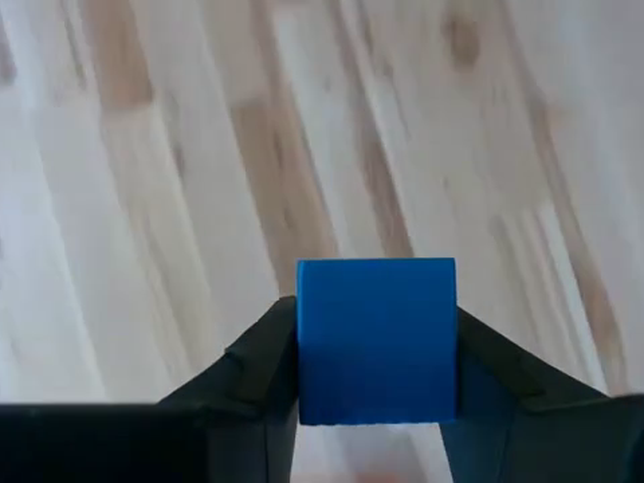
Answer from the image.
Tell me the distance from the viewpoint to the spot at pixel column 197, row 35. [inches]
11.2

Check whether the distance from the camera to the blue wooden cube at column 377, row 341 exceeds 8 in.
no

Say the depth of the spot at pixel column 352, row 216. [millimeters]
276

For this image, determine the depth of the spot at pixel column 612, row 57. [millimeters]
257

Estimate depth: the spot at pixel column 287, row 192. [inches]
11.0

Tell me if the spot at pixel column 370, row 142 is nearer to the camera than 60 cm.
yes

